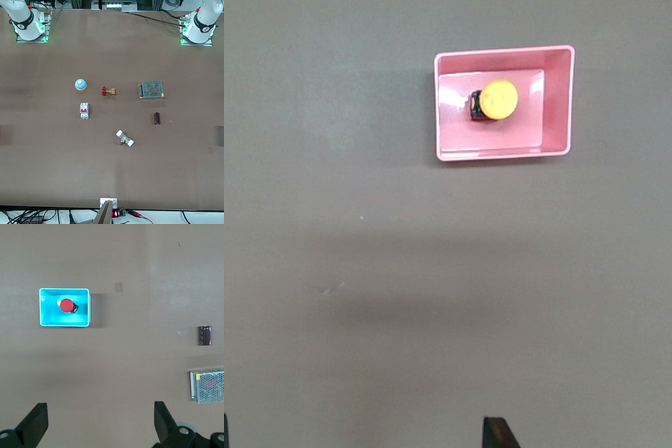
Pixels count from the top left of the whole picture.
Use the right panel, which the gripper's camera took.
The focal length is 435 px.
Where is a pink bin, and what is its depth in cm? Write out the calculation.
Position in the image: (559, 112)
Edges: (436, 106), (571, 101)
Span in pixels = √((571 − 436)² + (106 − 101)²) = 135 px
Real span ≈ 15.1 cm
Distance from the camera = focal length × real span / span in pixels = 435 × 15.1 / 135 = 48.7 cm
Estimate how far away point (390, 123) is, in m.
0.526
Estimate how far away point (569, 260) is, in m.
0.564
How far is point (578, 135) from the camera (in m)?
0.526
